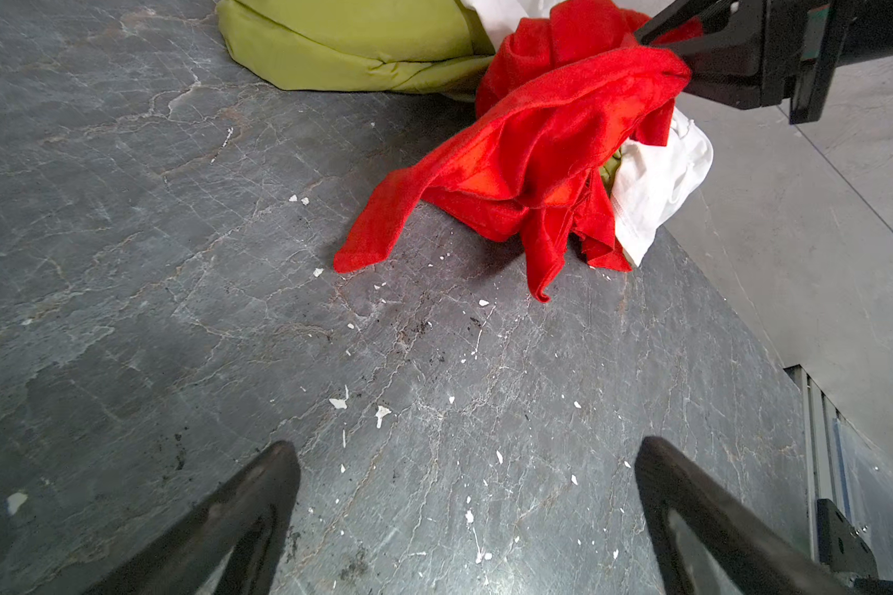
Which side of the white garment located at (659, 174) would you tap to send it away from the middle of the picture, left or right? left
To keep a napkin apart from the white garment located at (659, 174), which side of the photo, left or right, should it be placed on? left
